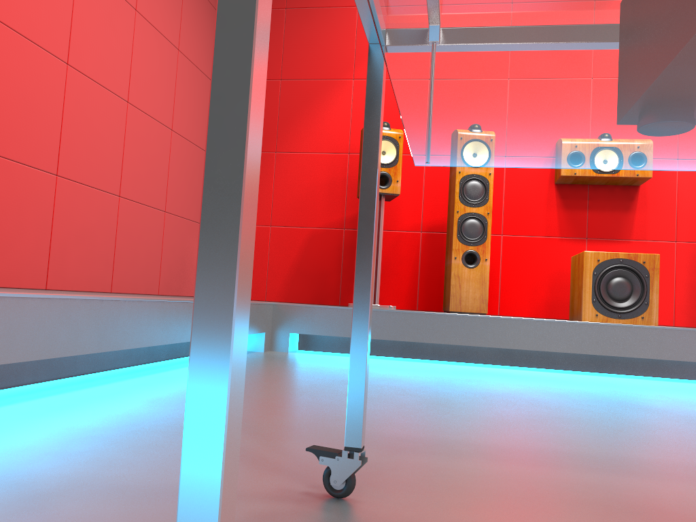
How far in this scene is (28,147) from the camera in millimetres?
2450

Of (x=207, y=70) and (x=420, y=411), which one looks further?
(x=207, y=70)

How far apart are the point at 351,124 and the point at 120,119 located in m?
1.48

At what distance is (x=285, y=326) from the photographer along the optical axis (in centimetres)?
313

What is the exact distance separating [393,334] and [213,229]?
2737 millimetres

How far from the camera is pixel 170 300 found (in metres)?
2.01

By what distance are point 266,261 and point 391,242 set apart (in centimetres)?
84

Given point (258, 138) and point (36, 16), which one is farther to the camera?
point (36, 16)

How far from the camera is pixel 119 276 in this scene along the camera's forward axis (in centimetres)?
315

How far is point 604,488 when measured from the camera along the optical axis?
98cm

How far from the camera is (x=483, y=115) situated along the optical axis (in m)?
0.62

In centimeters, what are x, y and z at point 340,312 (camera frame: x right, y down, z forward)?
(-4, 26, 308)

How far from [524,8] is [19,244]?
2489mm

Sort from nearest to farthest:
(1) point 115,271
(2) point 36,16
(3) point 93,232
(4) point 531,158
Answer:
(4) point 531,158, (2) point 36,16, (3) point 93,232, (1) point 115,271

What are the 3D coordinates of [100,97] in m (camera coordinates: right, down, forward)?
(-1.20, -0.79, 2.92)

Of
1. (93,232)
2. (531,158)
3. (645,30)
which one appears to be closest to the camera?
(645,30)

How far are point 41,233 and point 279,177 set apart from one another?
5.76 ft

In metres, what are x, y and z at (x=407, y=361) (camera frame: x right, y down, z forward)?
(0.30, 0.50, 3.03)

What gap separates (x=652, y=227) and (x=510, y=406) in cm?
234

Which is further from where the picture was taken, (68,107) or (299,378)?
(68,107)

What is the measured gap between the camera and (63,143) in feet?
8.74

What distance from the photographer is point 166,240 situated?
365cm

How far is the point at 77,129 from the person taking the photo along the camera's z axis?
2.76m
